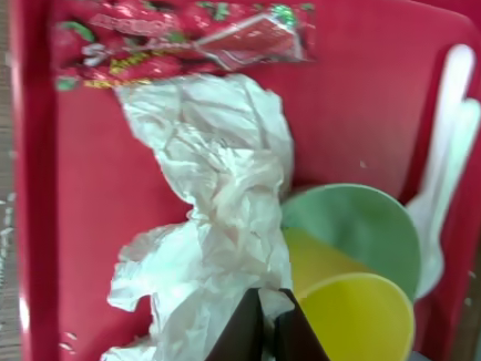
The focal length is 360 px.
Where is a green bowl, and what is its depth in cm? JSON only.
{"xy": [361, 228], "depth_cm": 22.8}
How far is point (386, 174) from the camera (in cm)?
25.0
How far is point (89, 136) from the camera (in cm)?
19.1
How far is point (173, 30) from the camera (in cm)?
19.0
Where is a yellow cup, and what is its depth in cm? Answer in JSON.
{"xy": [361, 322], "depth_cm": 18.5}
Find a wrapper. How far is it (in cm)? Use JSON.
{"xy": [172, 40], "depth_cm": 19.0}
